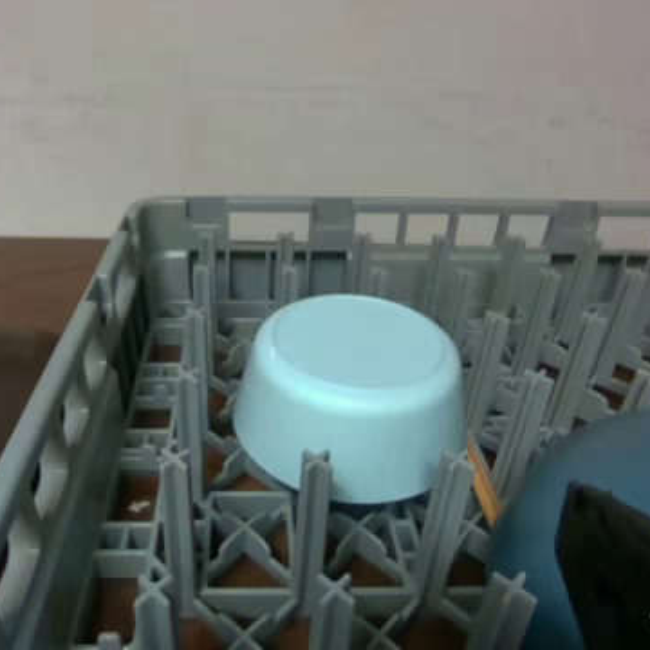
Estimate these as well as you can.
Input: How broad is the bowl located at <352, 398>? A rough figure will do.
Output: That'd be about 10 centimetres.
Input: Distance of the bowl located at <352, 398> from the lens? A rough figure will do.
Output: It's 24 centimetres away.
